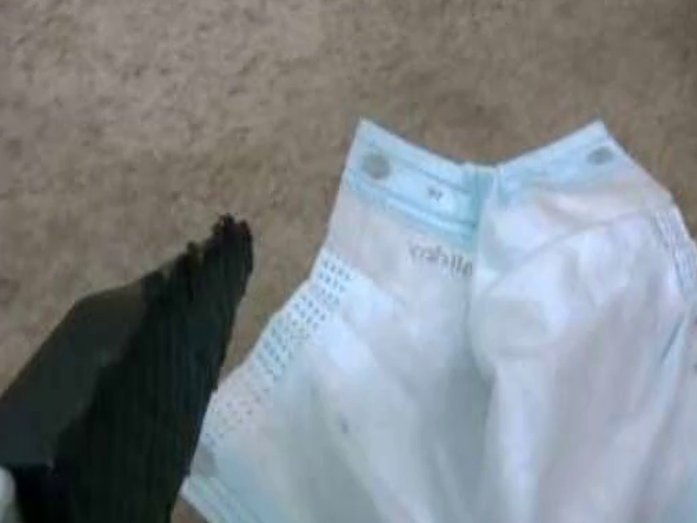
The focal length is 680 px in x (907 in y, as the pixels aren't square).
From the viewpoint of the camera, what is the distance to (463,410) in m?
0.139

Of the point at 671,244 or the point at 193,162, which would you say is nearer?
the point at 671,244

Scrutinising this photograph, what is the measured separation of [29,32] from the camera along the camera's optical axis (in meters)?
0.253

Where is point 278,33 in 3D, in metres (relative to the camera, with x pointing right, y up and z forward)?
(-0.022, 0.058, 0.233)

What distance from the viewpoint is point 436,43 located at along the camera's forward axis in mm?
219

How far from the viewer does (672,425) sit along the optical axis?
132mm

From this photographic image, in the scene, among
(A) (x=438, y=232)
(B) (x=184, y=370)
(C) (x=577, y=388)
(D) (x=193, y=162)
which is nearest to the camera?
(B) (x=184, y=370)

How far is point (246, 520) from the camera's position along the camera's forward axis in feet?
0.446

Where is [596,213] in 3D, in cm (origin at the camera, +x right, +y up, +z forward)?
(6.0, 0.9, 15.4)

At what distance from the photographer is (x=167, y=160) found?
0.214 meters

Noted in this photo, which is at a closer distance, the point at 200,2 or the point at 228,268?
the point at 228,268

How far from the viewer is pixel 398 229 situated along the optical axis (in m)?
0.176

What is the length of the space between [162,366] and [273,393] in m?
0.053

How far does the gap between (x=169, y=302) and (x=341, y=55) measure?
13.5 cm

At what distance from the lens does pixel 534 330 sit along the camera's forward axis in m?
0.131

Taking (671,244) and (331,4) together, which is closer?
(671,244)

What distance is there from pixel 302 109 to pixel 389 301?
2.81 inches

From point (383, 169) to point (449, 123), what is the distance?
0.030 meters

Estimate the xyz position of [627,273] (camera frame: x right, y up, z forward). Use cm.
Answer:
(6.1, -0.2, 14.0)

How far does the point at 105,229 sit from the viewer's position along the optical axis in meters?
0.206

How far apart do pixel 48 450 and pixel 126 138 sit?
0.153 m

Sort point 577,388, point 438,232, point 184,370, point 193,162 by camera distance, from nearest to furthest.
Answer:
point 184,370 → point 577,388 → point 438,232 → point 193,162

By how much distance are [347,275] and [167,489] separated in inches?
2.90
